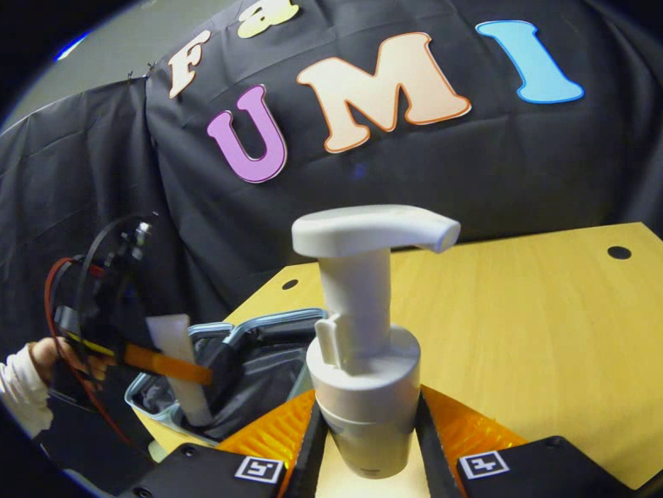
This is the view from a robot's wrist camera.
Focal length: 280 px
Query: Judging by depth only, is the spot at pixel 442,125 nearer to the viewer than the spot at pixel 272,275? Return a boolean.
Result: True
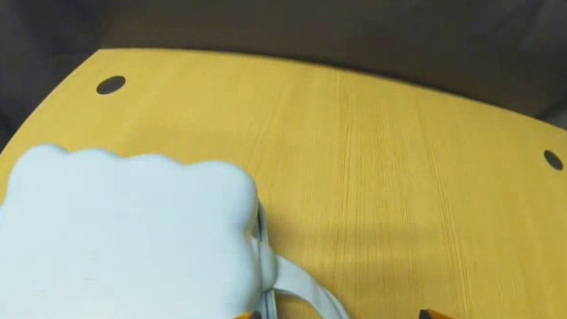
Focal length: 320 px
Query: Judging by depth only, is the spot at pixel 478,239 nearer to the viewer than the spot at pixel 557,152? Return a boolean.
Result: True
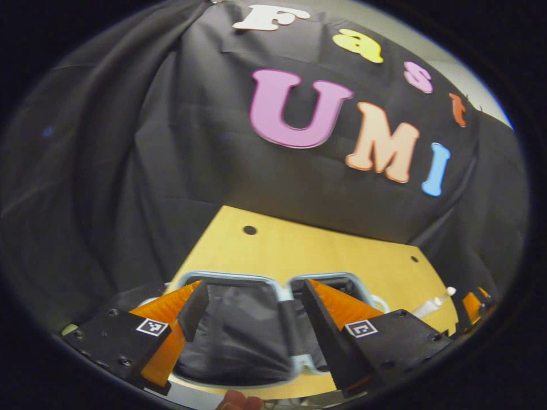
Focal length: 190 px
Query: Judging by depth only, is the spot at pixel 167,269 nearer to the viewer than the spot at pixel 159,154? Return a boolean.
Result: False
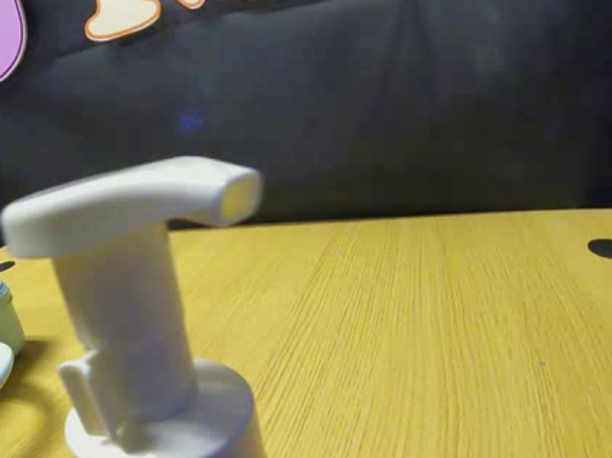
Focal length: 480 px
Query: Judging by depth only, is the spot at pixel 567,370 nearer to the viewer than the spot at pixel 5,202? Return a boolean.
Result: True
